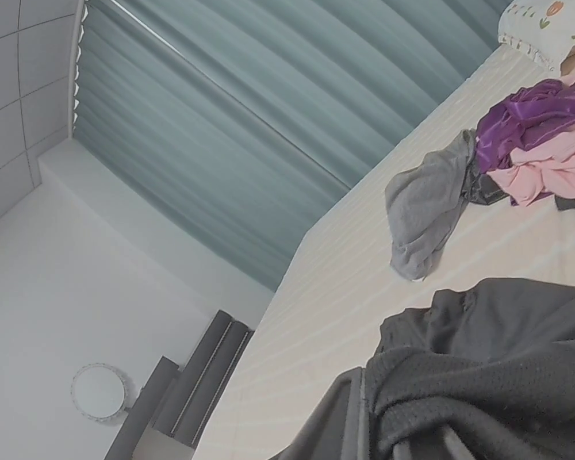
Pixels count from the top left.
Of point (561, 313) and point (210, 61), the one sitting further away is point (210, 61).
From the camera's viewpoint, the farther of point (557, 22) and point (166, 340) is point (166, 340).
As the crow flies, point (557, 22) to point (161, 126) is 2.5 metres.
Given point (190, 39) and point (146, 122), the farther one from the lens is point (146, 122).
Point (161, 126) lies at roughly 2.3 metres from the camera.
The actual distance between point (210, 61) and point (190, 39) is close to 0.2 metres.
The Euclidean distance from point (561, 313) to point (146, 122) measures 2.7 metres.
